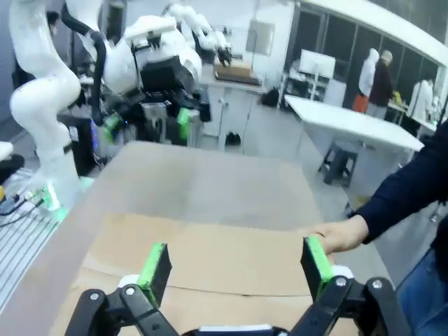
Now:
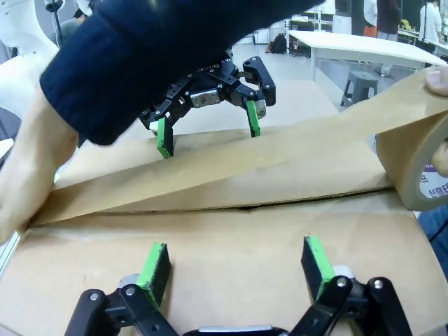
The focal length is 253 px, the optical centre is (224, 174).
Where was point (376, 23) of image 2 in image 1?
[369, 94]
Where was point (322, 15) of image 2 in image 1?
[319, 76]
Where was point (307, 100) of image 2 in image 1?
[291, 184]
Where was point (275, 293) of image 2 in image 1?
out of view
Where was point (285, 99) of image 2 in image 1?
[272, 179]
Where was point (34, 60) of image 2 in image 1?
[58, 88]
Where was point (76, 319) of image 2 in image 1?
on the gripper
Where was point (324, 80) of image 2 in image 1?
[307, 142]
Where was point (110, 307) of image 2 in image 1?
on the gripper
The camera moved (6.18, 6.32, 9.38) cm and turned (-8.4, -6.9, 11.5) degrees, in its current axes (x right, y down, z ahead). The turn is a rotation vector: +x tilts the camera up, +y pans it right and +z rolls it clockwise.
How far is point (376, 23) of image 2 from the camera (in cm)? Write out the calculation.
Match in image 1: (369, 94)
Lens distortion: too large to triangulate
Depth ≈ 308.9 cm
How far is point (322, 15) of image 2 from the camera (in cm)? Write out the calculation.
Match in image 1: (319, 76)
Lens distortion: too large to triangulate
Depth ≈ 364.4 cm
